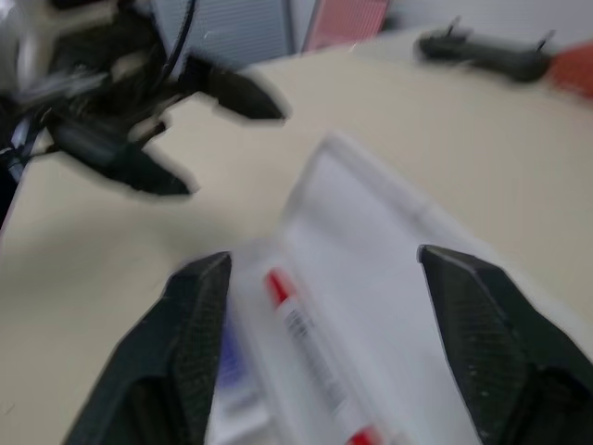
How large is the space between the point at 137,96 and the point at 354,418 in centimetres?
20.3

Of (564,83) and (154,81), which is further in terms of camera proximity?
(564,83)

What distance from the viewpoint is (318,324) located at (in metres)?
0.24

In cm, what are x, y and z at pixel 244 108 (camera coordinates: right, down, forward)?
(-2.7, -6.4, 20.6)

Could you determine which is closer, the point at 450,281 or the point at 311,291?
the point at 450,281

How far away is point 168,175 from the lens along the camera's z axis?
16.5 centimetres

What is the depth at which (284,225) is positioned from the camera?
0.32m

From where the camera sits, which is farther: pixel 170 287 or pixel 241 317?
pixel 241 317

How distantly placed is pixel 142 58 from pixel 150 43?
0.01 meters

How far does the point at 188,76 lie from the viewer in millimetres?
210

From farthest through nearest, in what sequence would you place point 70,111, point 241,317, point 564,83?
point 564,83 > point 241,317 > point 70,111

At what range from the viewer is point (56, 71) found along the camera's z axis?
0.564ft

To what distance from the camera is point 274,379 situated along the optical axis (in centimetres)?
21.3

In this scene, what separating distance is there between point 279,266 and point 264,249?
0.076 ft

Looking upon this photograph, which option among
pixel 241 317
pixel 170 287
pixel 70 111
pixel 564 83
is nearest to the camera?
pixel 170 287

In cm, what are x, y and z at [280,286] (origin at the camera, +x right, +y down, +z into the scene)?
(-0.8, 4.6, 26.5)

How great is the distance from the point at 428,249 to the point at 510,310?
0.04 m

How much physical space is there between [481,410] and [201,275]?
6.2cm

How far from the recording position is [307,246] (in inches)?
10.54

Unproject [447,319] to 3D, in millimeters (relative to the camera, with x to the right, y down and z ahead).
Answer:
(36, 23, 85)

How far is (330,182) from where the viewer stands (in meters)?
0.24

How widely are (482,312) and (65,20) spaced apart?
7.96 inches

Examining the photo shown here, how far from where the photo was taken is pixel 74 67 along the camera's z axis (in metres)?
0.17
